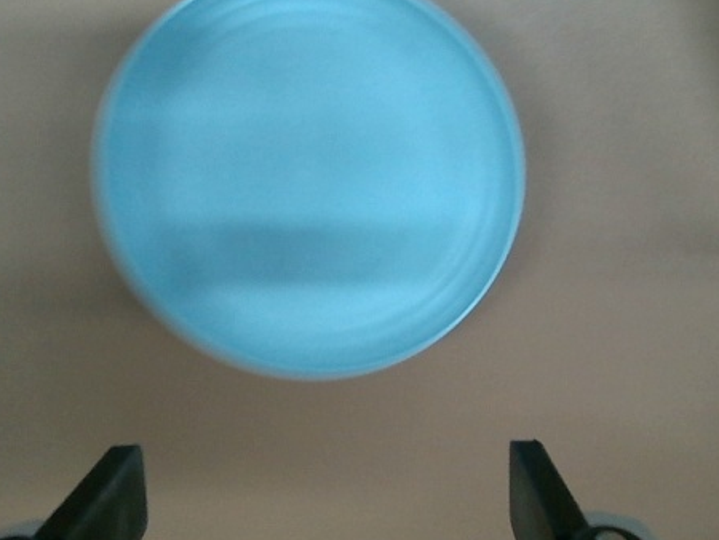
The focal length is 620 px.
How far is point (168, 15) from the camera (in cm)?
28.1
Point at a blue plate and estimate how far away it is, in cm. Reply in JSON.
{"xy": [310, 165], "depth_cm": 31.1}
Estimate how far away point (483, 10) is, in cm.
28.8
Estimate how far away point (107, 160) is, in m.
0.30
